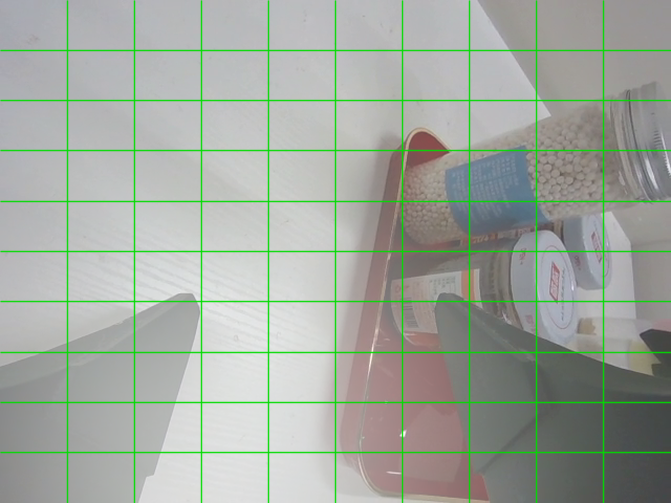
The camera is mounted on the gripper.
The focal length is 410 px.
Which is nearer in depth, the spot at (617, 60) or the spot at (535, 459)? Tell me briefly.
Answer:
The closer one is the spot at (535, 459).
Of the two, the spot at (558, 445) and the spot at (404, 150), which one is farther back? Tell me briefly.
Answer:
I'd go with the spot at (404, 150).
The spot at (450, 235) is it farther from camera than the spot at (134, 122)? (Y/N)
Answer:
Y
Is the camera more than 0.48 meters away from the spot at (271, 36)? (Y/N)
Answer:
N
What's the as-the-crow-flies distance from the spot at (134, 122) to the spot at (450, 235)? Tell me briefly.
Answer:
About 0.198 meters apart.
